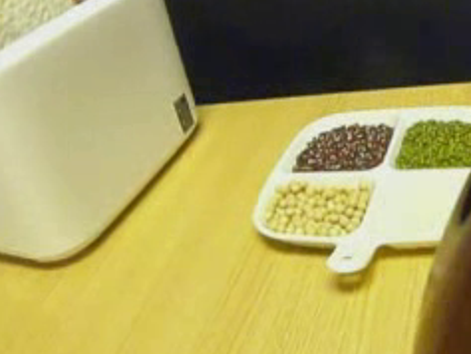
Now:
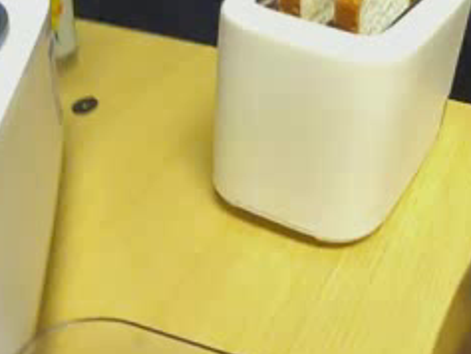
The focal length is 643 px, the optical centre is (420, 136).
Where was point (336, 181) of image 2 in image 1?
[21, 203]
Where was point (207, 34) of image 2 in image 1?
hidden
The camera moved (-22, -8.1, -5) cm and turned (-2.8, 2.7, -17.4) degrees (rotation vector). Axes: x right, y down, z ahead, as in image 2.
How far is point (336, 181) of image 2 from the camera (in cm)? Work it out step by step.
In image 1: (21, 203)
Lens distortion: too large to triangulate
Depth by eye ≈ 38.9 cm
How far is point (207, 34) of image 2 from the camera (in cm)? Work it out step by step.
In image 1: hidden, so can't triangulate
Depth by eye ≈ 72.5 cm
